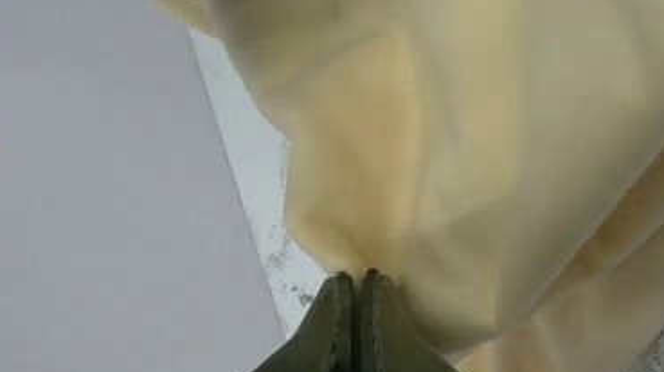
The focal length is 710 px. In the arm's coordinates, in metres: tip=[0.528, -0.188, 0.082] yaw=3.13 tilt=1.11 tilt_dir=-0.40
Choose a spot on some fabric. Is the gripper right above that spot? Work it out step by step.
Fabric: pixel (556, 17)
Going straight down, the gripper lands at: (409, 270)
Offset right in the picture ≈ 0.008 m
Offset up in the picture ≈ 0.055 m
Picture right, in the arm's axes = (cos(yaw), sin(yaw)) = (cos(3.13), sin(3.13)) = (-1.000, 0.012)
Picture up, in the arm's axes = (-sin(yaw), cos(yaw)) = (-0.012, -1.000)
Move = offset right × picture right + offset up × picture up = 0.008 × (-1.000, 0.012) + 0.055 × (-0.012, -1.000) = (-0.009, -0.055) m
New position = tip + move = (0.528, -0.188) + (-0.009, -0.055) = (0.519, -0.243) m
Distance to move = √((-0.009)² + (-0.055)²) = 0.056 m
Lined up (within 0.02 m)? 0.056 ≥ 0.02, so no
